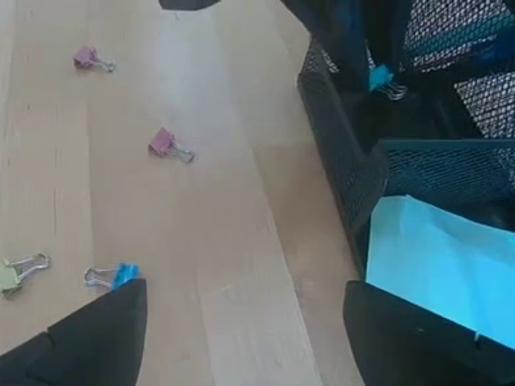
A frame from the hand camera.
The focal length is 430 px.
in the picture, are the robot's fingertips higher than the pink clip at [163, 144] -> No.
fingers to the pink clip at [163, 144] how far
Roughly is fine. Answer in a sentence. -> The gap from the gripper tips to the pink clip at [163, 144] is around 16 centimetres.
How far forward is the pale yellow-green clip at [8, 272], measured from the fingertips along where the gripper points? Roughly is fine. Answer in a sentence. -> In the pointing direction, the distance still to close between the jaws and the pale yellow-green clip at [8, 272] is 8 centimetres.
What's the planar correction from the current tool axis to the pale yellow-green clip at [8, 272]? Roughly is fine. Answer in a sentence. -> To center the pale yellow-green clip at [8, 272] on the tool axis, the gripper moves 10 centimetres left and 3 centimetres down.
